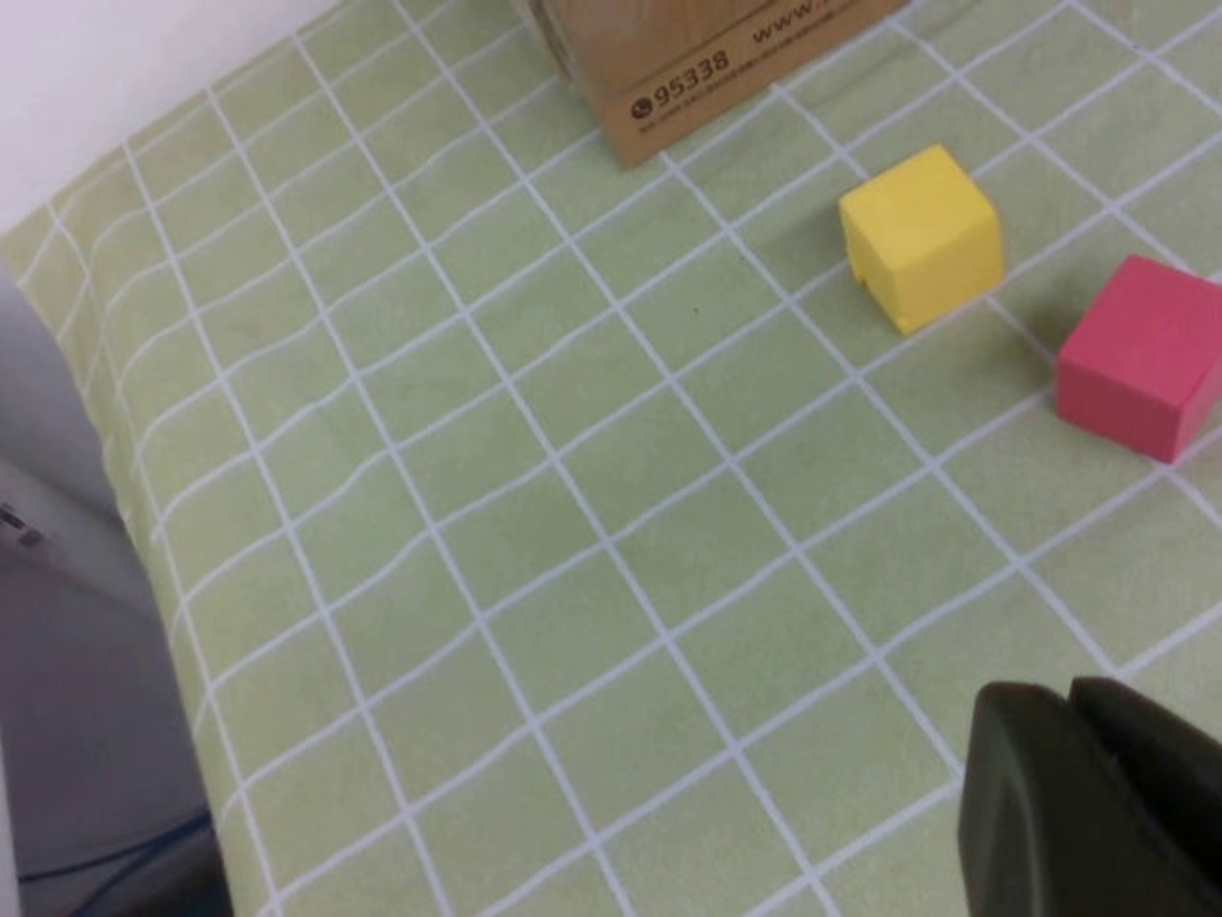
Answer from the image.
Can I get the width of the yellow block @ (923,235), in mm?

49

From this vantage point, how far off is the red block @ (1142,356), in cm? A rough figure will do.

30

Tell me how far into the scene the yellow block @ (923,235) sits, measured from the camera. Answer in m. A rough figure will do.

0.34

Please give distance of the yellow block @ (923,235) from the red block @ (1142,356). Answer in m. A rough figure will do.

0.07

